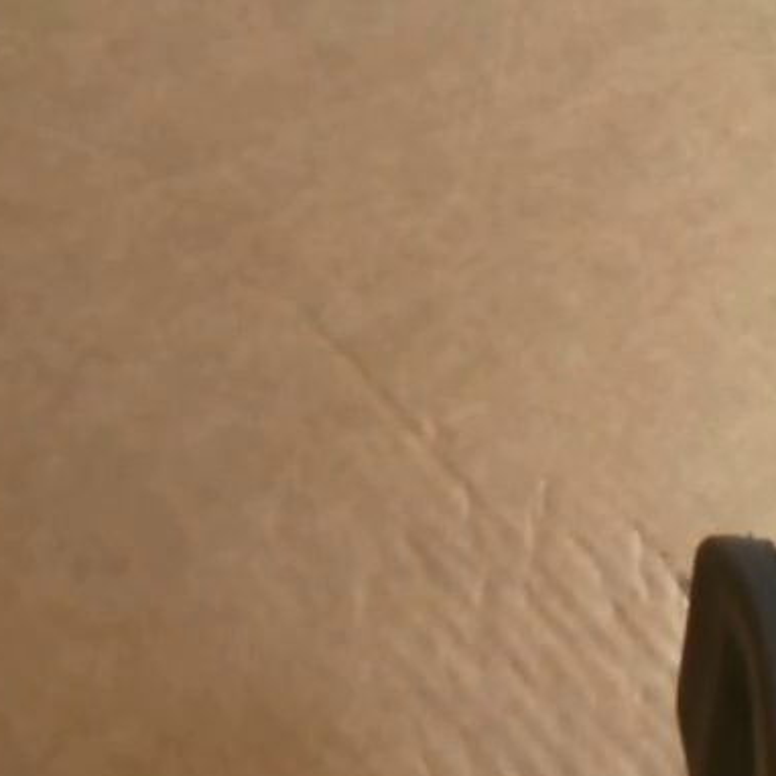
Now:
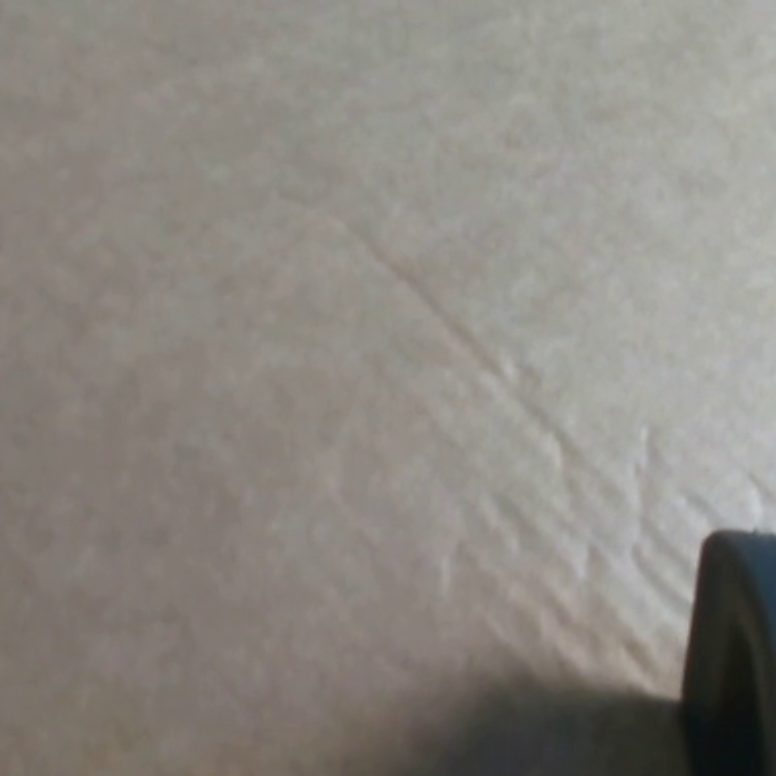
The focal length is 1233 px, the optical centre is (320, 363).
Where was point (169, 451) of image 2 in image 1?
[133, 496]
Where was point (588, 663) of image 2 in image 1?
[476, 676]
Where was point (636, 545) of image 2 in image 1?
[527, 579]
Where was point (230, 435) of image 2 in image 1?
[185, 483]
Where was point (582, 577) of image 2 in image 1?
[477, 606]
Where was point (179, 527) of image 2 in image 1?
[138, 557]
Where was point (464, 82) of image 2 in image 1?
[407, 184]
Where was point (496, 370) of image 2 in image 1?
[417, 430]
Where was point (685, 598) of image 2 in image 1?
[567, 623]
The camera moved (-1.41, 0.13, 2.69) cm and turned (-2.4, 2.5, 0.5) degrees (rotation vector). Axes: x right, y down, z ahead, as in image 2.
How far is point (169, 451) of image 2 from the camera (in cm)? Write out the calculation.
Same point in image 1: (133, 496)
Lens distortion: small
With the camera's turn undone = (133, 496) rotated by (2.4, -2.5, -0.5) degrees = (79, 447)
Parallax in x = 79 - 169 = -90 px
Pixels from centre = 79 - 320 = -241 px
Depth = (focal length * move right - pixels from centre * move ahead) / parallax = (1233 * (-1.41) - (-241) * 2.69) / (-90) = (-1738.53 - (-648.29)) / (-90) = -1090.24 / (-90) = 12.1 cm
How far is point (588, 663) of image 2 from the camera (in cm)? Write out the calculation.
Same point in image 1: (476, 676)
Lens distortion: small
With the camera's turn undone = (476, 676) rotated by (2.4, -2.5, -0.5) degrees = (423, 619)
Parallax in x = 423 - 588 = -165 px
Pixels from centre = 423 - 320 = 103 px
Depth = (focal length * move right - pixels from centre * move ahead) / parallax = (1233 * (-1.41) - 103 * 2.69) / (-165) = (-1738.53 - 277.07) / (-165) = -2015.6 / (-165) = 12.2 cm
